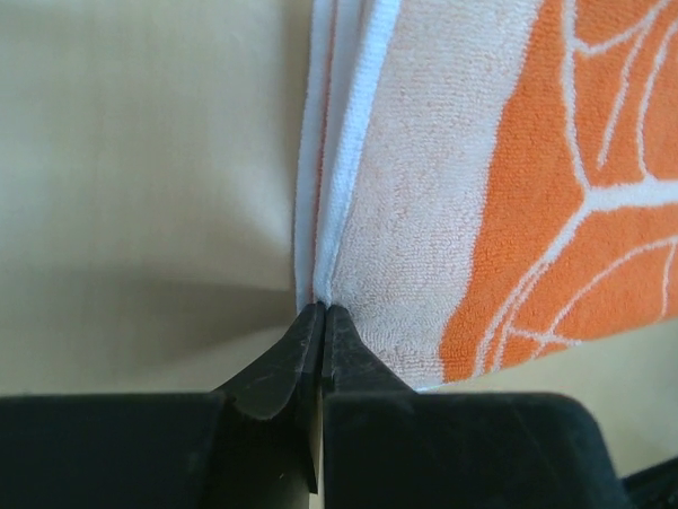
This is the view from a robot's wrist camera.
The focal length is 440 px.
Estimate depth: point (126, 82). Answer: Maybe 10.6 cm.
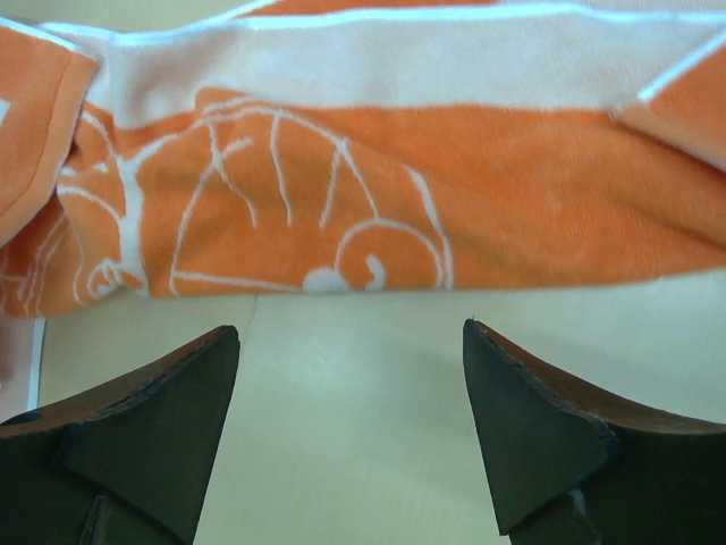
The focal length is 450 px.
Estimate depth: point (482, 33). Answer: Maybe 22.8 cm.
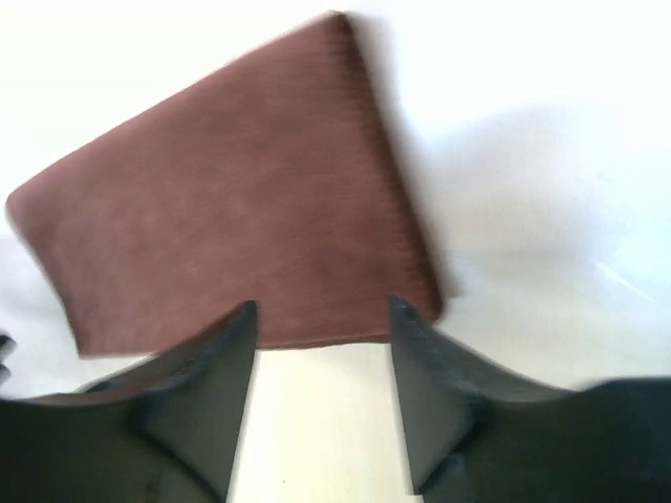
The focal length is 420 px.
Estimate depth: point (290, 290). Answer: Maybe 23.3 cm.
